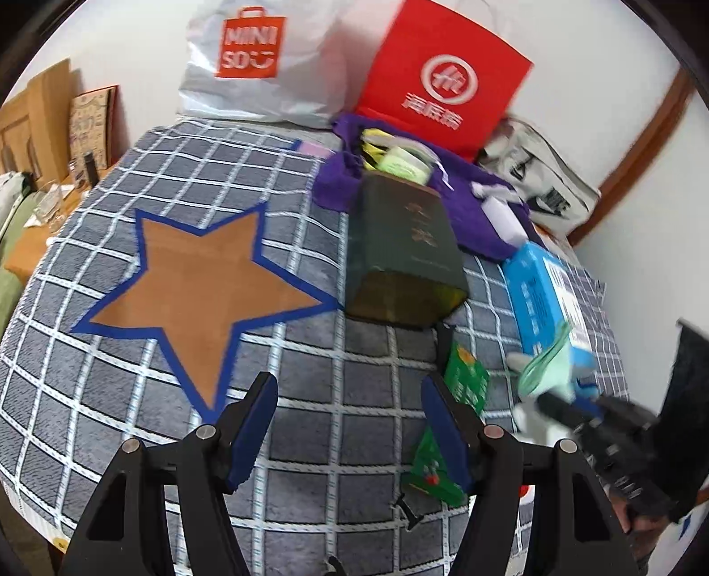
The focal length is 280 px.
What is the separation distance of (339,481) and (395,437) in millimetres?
48

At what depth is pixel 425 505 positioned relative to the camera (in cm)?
13.9

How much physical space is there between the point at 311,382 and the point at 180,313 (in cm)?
10.0

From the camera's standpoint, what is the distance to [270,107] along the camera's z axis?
0.301 metres

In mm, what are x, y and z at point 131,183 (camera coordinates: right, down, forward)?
(-227, -113, 198)

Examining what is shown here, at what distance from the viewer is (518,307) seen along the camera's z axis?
0.281 meters

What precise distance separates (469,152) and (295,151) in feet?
1.000

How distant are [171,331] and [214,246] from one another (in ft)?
0.250

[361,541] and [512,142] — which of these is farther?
[512,142]

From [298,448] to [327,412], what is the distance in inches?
1.17

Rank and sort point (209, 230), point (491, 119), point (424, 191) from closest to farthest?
point (209, 230) → point (424, 191) → point (491, 119)

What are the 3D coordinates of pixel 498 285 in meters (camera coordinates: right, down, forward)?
(0.174, -0.006, 0.301)

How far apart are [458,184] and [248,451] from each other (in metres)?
0.461

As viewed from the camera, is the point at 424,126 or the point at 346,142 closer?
the point at 346,142

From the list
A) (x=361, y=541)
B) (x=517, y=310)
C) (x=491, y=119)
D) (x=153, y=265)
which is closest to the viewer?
(x=361, y=541)

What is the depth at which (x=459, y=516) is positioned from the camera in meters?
0.138

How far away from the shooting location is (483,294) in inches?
11.01

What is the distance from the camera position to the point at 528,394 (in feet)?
0.462

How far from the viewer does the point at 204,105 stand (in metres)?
0.290

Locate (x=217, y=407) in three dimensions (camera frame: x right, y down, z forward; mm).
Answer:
(-81, 69, 136)

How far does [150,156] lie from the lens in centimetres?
22.6

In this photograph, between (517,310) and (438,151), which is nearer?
(517,310)

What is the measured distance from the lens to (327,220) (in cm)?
25.7
